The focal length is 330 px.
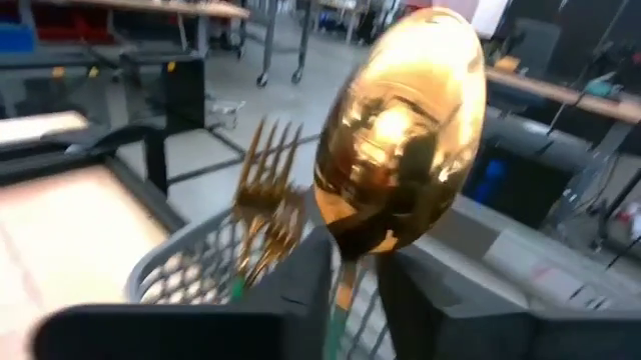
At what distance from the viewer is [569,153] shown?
178.7 centimetres

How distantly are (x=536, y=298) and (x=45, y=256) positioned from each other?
392 mm

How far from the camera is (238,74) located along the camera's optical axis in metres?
3.57

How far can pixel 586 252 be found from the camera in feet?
6.22

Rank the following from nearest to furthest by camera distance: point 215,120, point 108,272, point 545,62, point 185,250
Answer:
point 185,250
point 108,272
point 215,120
point 545,62

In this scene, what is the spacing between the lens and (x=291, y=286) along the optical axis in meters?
0.06

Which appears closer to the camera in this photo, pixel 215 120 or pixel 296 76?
pixel 215 120

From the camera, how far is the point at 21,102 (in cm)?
157.3

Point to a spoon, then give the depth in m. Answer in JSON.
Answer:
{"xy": [403, 130], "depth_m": 0.070}

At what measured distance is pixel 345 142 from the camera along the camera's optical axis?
0.07 meters

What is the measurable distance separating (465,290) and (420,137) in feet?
0.11

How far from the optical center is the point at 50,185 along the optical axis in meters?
0.39

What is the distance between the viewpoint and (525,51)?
2.74m

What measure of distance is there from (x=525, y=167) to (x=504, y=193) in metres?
0.20

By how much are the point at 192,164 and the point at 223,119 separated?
2.410 ft

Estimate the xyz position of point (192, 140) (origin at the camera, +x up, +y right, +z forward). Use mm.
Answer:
(280, -866, 2139)

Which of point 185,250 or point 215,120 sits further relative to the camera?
point 215,120

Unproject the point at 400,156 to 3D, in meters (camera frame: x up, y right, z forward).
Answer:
(0.006, 0.017, 0.070)
